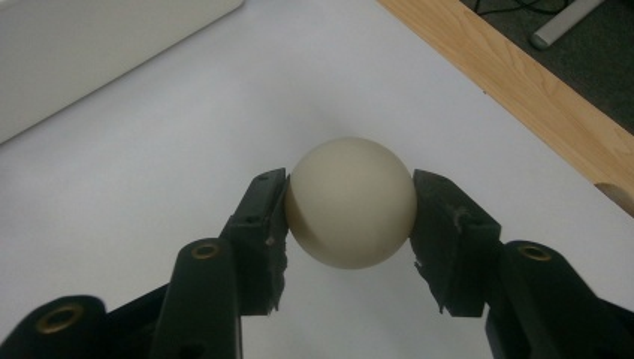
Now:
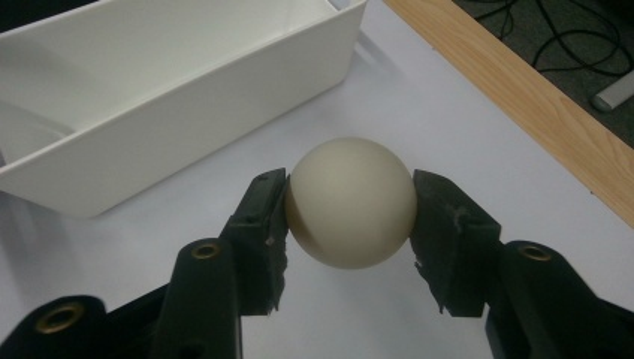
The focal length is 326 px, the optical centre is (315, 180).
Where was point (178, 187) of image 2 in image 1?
[78, 122]
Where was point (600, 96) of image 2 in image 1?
[537, 34]
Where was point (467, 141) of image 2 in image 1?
[370, 54]
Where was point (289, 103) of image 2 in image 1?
[185, 28]
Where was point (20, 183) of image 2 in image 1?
out of view
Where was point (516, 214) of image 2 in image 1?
[416, 117]
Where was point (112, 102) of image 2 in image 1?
out of view
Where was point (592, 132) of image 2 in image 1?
[493, 41]
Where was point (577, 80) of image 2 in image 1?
[517, 20]
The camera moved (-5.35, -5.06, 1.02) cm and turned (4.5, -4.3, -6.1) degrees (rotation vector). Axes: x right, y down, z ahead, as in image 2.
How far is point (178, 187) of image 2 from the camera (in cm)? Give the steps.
Same point in image 1: (78, 122)
Lens distortion: small
Without the rotation = (78, 122) rotated by (-4.5, 4.3, 6.1) degrees = (122, 128)
Shift in y = 128 - 187 = -59 px
Pixels from centre = 128 - 180 = -52 px
Depth = (focal length · move down - pixels from centre · move ahead) / shift = (326 · (-5.06) - (-52) · 1.02) / (-59) = (-1649.56 - (-53.04)) / (-59) = -1596.52 / (-59) = 27.1 cm
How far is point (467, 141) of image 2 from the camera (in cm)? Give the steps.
Same point in image 1: (370, 54)
Lens distortion: small
Without the rotation = (370, 54) rotated by (-4.5, 4.3, 6.1) degrees = (405, 88)
Shift in x = 405 - 467 = -62 px
Pixels from centre = 405 - 315 = 90 px
Depth = (focal length · move right - pixels from centre · move ahead) / shift = (326 · (-5.35) - 90 · 1.02) / (-62) = (-1744.1 - 91.8) / (-62) = -1835.9 / (-62) = 29.6 cm
